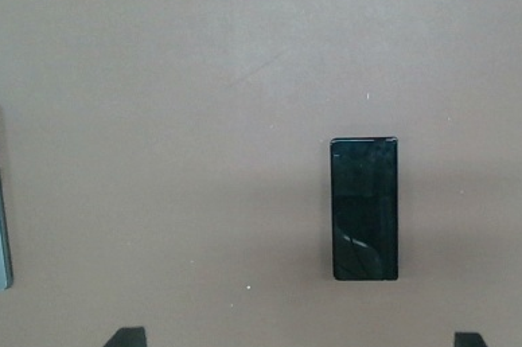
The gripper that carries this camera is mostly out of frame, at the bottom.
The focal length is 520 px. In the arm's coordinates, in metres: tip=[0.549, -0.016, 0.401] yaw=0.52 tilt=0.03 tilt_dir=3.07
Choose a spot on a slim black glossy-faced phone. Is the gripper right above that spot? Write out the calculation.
Slim black glossy-faced phone: at (365, 213)
Going straight down, the gripper lands at: (335, 172)
Gap right in the image ≈ 0.031 m
Gap up in the image ≈ -0.044 m
Image right, in the arm's axes = (cos(yaw), sin(yaw)) = (cos(0.52), sin(0.52)) = (0.868, 0.497)
Image up, in the arm's axes = (-sin(yaw), cos(yaw)) = (-0.497, 0.868)
Move = gap right * image right + gap up * image up = 0.031 * (0.868, 0.497) + (-0.044) * (-0.497, 0.868) = (0.049, -0.023) m
Goal = tip + move = (0.549, -0.016) + (0.049, -0.023) = (0.598, -0.039) m
Length of the move = sqrt(0.049^2 + (-0.023)^2) = 0.054 m
Lined up (within 0.02 m)? 0.054 >= 0.02, so no
